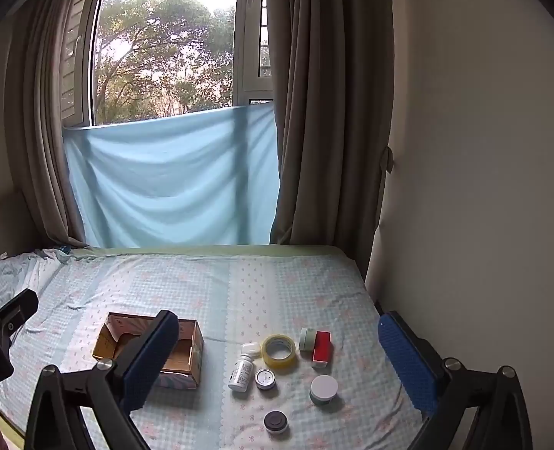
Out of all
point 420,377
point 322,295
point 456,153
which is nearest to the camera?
point 420,377

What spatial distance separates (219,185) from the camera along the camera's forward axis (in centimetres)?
117.1

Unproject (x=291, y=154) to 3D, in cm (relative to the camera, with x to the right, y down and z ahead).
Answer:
(5.5, -27.6, 89.9)

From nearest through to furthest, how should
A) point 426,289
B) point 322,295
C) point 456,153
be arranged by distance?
point 456,153, point 426,289, point 322,295

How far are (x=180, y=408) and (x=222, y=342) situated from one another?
0.252m

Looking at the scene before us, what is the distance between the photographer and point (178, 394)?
469 mm

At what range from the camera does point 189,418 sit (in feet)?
1.355

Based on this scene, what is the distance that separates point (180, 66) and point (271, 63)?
47.7 centimetres

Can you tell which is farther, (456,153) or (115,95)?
(115,95)

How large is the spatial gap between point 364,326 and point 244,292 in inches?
17.40

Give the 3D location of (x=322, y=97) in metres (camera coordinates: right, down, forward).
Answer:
(0.172, -0.487, 0.795)

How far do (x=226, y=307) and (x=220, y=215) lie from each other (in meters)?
0.606

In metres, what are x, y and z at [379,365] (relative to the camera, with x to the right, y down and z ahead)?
(0.302, 0.401, 0.552)

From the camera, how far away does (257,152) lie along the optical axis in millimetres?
1107

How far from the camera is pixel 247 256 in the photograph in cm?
100.6

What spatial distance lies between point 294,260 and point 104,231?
1226mm

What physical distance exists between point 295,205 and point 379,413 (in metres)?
0.842

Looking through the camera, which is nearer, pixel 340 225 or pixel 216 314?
pixel 216 314

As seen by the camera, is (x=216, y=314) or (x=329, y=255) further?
(x=329, y=255)

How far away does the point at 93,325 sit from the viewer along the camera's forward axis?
24.10 inches

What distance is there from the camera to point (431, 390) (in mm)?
56

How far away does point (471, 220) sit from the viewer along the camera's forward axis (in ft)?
1.602

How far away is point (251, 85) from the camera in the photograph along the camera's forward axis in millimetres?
962
